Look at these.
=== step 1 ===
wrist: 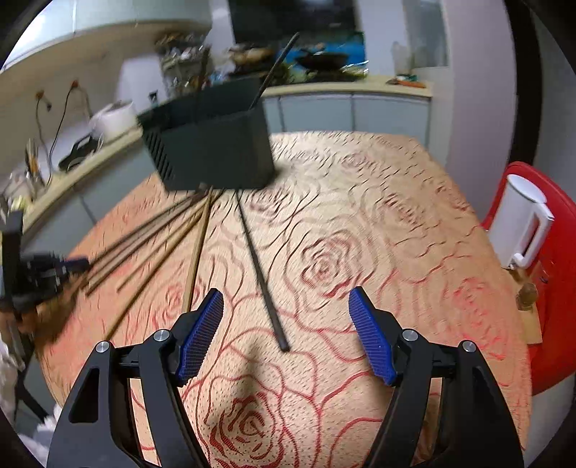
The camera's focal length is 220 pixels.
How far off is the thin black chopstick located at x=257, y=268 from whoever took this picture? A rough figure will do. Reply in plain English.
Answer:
The camera sees the thin black chopstick located at x=257, y=268 at a depth of 201 mm.
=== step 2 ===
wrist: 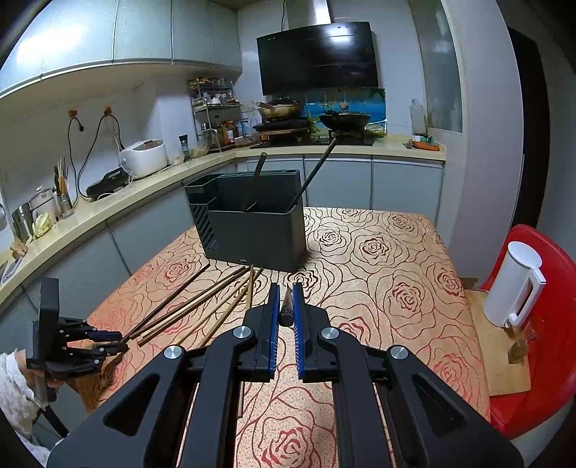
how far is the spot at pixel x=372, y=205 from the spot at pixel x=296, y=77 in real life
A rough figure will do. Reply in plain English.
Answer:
The 3D distance between the spot at pixel x=296, y=77 and the spot at pixel x=372, y=205 comes to 1039 mm.
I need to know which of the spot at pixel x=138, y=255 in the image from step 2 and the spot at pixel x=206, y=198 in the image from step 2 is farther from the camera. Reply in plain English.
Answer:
In terms of distance to the camera, between the spot at pixel x=138, y=255 in the image from step 2 and the spot at pixel x=206, y=198 in the image from step 2 the larger belongs to the spot at pixel x=138, y=255 in the image from step 2.
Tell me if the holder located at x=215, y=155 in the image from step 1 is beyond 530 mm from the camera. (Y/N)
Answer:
N
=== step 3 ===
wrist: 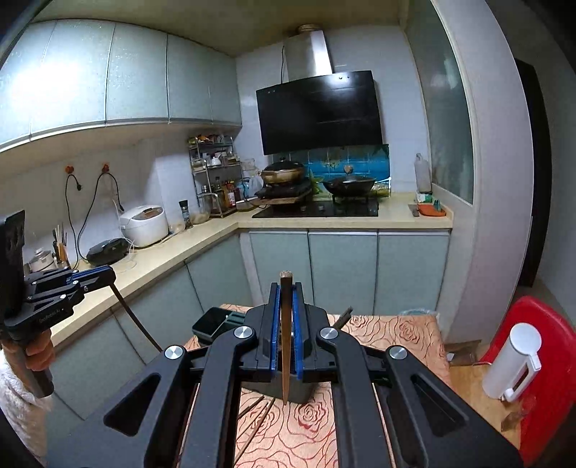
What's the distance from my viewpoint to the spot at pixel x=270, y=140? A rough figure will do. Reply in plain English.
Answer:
Judging by eye, the spot at pixel x=270, y=140 is 1498 mm from the camera.
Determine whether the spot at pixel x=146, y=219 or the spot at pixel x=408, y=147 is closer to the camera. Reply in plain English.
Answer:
Out of the spot at pixel x=146, y=219 and the spot at pixel x=408, y=147, closest to the camera is the spot at pixel x=146, y=219.
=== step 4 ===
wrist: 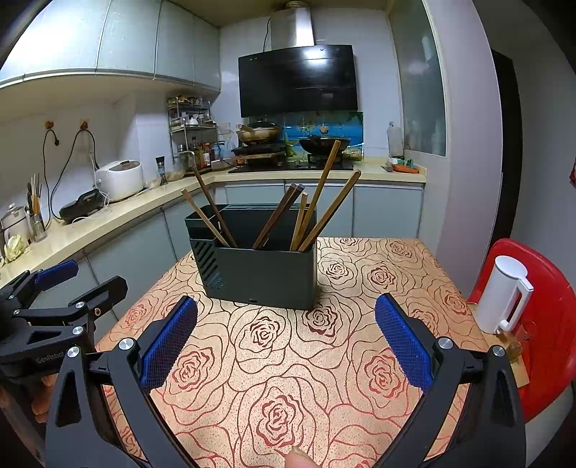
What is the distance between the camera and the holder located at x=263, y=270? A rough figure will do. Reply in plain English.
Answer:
The depth of the holder located at x=263, y=270 is 340 mm.
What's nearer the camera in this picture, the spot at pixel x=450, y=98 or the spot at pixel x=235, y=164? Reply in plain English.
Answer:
In the comparison between the spot at pixel x=450, y=98 and the spot at pixel x=235, y=164, the closer to the camera is the spot at pixel x=450, y=98.
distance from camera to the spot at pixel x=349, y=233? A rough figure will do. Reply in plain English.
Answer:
The spot at pixel x=349, y=233 has a depth from the camera of 1185 mm.
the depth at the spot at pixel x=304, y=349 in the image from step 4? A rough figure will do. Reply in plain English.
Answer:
In camera coordinates, the spot at pixel x=304, y=349 in the image from step 4 has a depth of 284 mm.
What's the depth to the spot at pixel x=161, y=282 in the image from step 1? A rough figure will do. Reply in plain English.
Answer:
The distance from the camera to the spot at pixel x=161, y=282 in the image from step 1 is 201 mm.
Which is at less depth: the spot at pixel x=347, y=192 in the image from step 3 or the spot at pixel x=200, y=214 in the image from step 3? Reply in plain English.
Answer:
Measured from the camera, the closer of the spot at pixel x=347, y=192 in the image from step 3 and the spot at pixel x=200, y=214 in the image from step 3 is the spot at pixel x=347, y=192 in the image from step 3.
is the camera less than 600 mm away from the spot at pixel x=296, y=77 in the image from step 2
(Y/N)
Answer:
N
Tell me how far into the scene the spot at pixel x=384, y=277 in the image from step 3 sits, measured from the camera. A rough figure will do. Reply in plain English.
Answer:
Relative to the camera, the spot at pixel x=384, y=277 in the image from step 3 sits at a depth of 1077 mm.
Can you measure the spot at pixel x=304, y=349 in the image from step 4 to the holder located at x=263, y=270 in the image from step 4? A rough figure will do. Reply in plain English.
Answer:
Measured in 3D, the distance from the spot at pixel x=304, y=349 in the image from step 4 to the holder located at x=263, y=270 in the image from step 4 is 135 mm.
